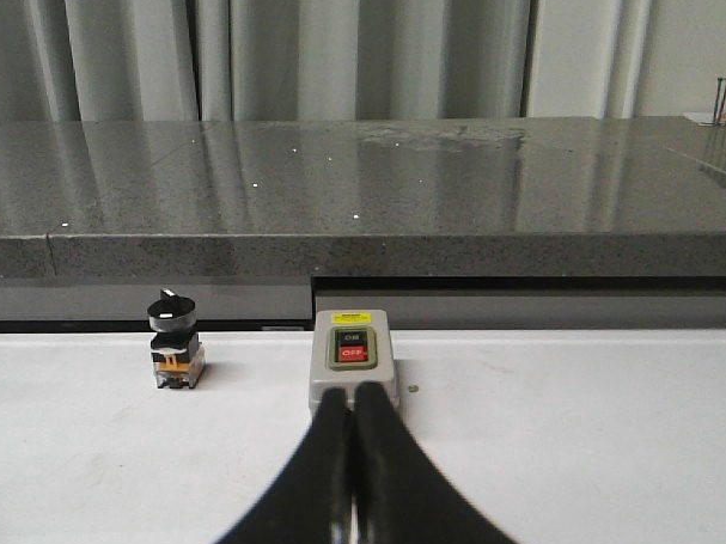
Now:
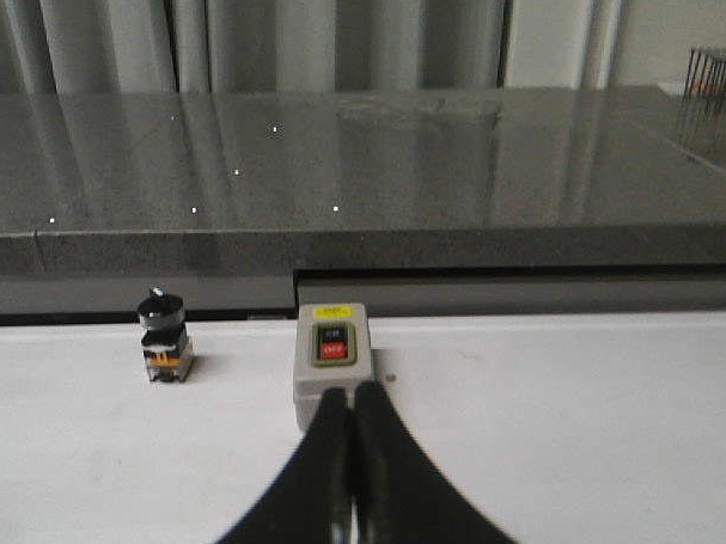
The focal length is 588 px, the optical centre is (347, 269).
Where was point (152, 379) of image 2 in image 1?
[160, 385]
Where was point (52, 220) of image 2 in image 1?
[65, 224]
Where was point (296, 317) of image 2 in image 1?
[313, 327]
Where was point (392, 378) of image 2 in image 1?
[415, 389]
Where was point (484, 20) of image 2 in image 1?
[506, 51]
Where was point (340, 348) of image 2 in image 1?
[359, 352]
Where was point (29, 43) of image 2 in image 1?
[56, 72]
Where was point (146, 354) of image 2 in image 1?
[155, 358]
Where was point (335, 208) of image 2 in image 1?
[355, 216]
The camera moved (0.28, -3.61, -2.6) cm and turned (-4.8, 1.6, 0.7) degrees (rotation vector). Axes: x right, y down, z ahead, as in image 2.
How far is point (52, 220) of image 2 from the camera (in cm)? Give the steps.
Match in image 1: (65, 224)
Lens distortion: small
With the camera's turn undone = (65, 224) rotated by (4.8, -1.6, -0.7) degrees = (41, 177)
Parallax in y = 177 - 220 = -43 px
Pixels from centre = 177 - 269 = -92 px
Depth = (focal length × move down - pixels from centre × move ahead) / parallax = (588 × (-3.61) - (-92) × (-2.6)) / (-43) = (-2122.68 - 239.2) / (-43) = -2361.88 / (-43) = 54.9 cm
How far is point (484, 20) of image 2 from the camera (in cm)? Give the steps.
Match in image 1: (506, 51)
Lens distortion: small
With the camera's turn undone = (506, 51) rotated by (4.8, -1.6, -0.7) degrees = (491, -7)
Parallax in y = -7 - 20 = -27 px
Pixels from centre = -7 - 269 = -276 px
Depth = (focal length × move down - pixels from centre × move ahead) / parallax = (588 × (-3.61) - (-276) × (-2.6)) / (-27) = (-2122.68 - 717.6) / (-27) = -2840.28 / (-27) = 105.2 cm
